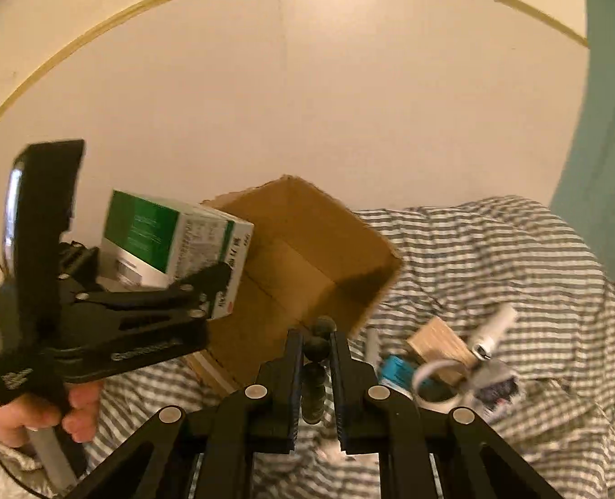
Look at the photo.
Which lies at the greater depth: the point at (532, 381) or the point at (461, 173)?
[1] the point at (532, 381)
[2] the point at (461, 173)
2
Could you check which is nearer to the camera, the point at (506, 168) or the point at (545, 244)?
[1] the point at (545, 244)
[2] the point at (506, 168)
1
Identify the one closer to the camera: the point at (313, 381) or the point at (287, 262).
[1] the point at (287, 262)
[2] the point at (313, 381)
2
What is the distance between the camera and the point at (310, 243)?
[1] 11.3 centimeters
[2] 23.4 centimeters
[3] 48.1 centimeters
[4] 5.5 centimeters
3
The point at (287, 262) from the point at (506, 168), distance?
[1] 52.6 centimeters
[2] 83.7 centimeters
1
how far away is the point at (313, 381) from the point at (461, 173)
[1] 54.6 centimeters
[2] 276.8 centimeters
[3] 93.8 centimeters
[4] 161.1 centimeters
1
